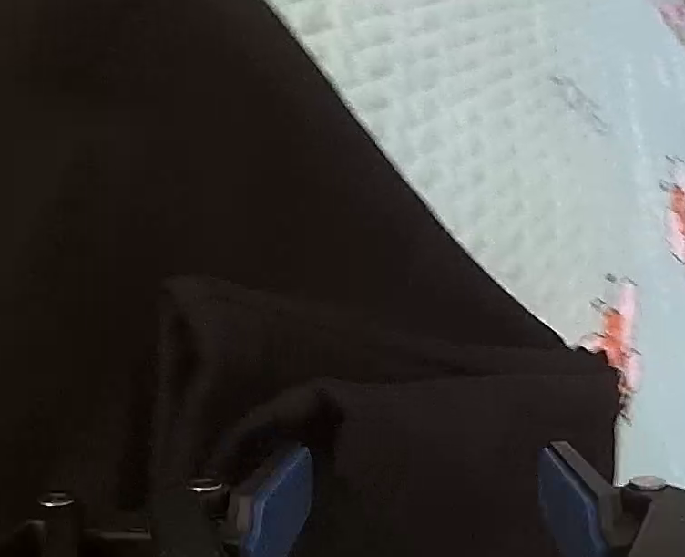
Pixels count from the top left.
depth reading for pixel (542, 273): 0.411 m.
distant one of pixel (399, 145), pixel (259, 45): Pixel (399, 145).
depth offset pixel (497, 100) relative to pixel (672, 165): -0.319 m.
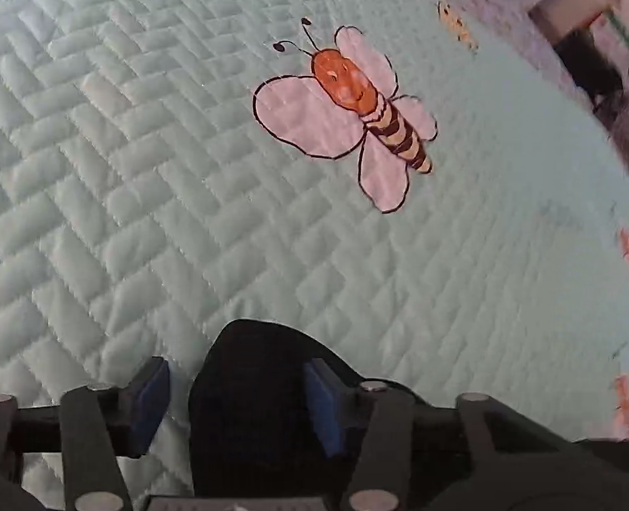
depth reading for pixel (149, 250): 0.161 m.
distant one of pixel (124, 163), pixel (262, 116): Pixel (262, 116).
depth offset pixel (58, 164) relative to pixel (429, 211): -0.127 m.
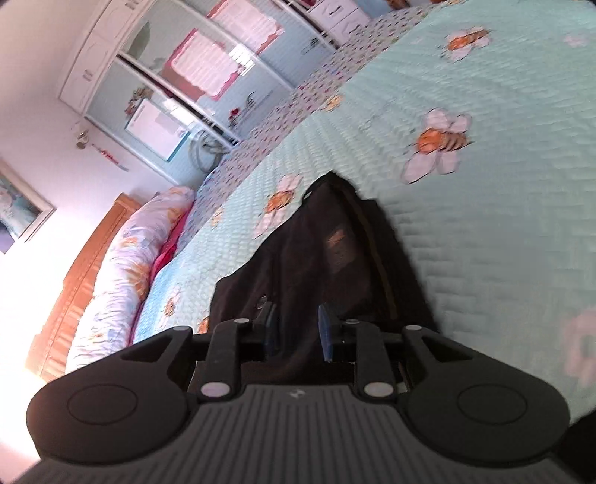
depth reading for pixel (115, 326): 0.903 m.
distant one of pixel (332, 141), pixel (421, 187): Pixel (332, 141).
